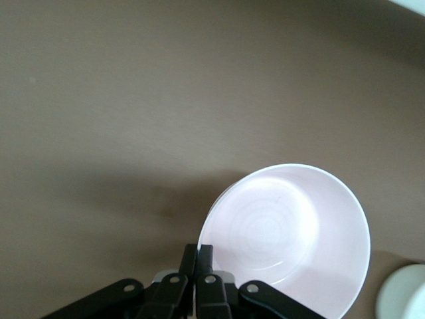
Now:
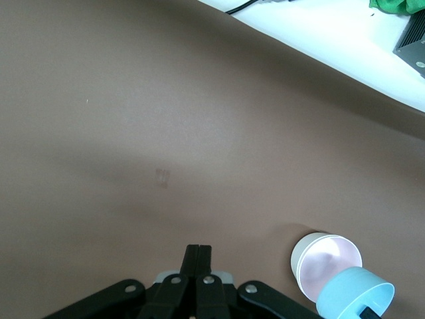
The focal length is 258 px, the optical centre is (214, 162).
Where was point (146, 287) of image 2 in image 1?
on the gripper
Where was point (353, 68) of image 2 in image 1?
out of view
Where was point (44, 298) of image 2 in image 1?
out of view
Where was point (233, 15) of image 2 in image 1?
out of view
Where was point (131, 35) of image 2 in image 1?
out of view
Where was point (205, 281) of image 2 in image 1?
on the gripper
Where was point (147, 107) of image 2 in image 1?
[131, 87]
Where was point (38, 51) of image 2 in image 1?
out of view
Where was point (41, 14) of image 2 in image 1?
out of view
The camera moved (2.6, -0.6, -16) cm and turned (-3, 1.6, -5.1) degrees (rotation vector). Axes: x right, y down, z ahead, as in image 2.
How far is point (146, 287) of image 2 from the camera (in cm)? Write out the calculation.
Same point in image 1: it moves with the camera, so can't triangulate
Depth by eye ≈ 41.8 cm
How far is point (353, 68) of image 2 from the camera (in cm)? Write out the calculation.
Same point in image 1: out of view, so can't triangulate
Depth by eye ≈ 46.7 cm
